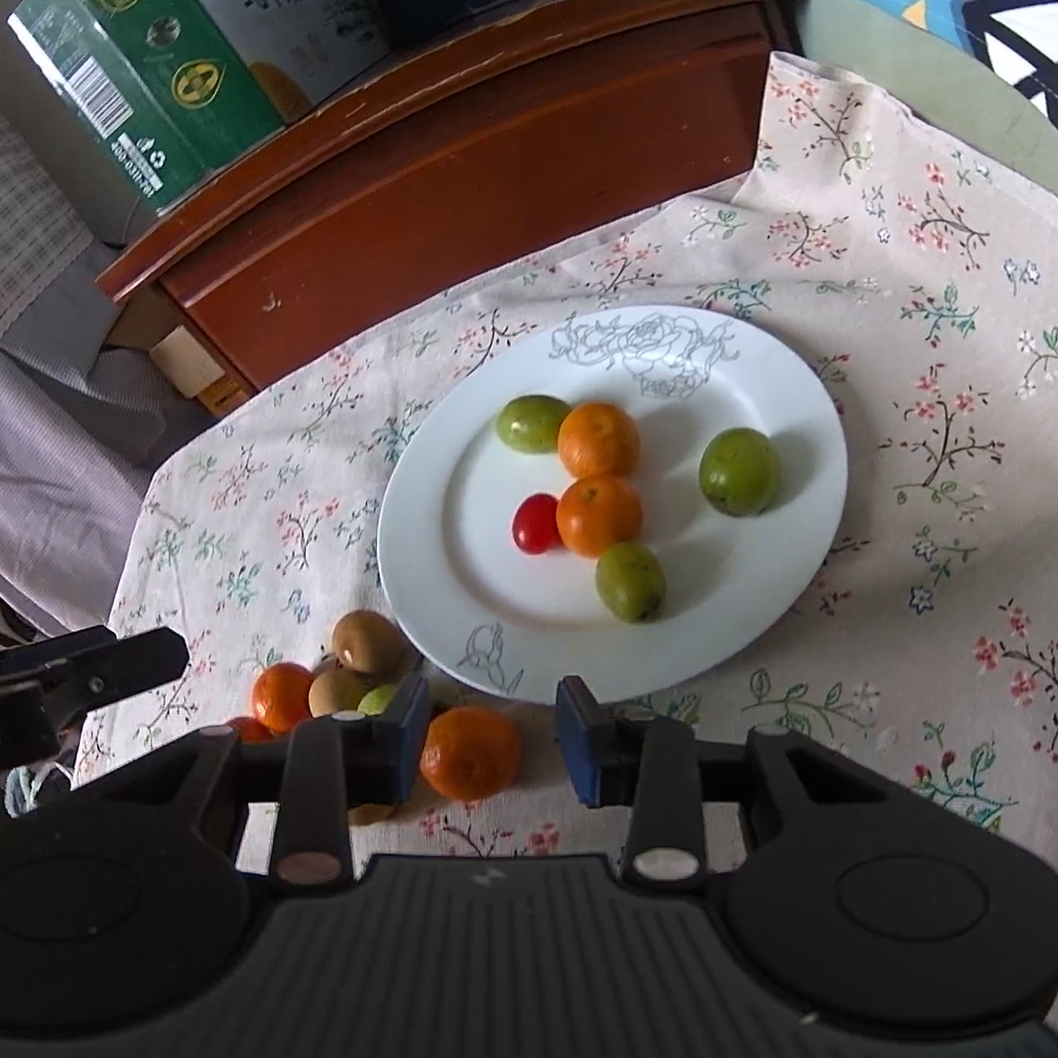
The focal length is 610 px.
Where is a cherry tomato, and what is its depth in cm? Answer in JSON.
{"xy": [537, 516], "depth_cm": 23.4}
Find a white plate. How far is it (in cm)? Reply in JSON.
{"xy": [505, 618], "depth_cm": 22.8}
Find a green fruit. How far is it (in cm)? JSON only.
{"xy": [741, 461], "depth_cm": 19.3}
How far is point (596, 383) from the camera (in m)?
0.282
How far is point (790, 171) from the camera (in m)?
0.273
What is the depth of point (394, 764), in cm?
9.6
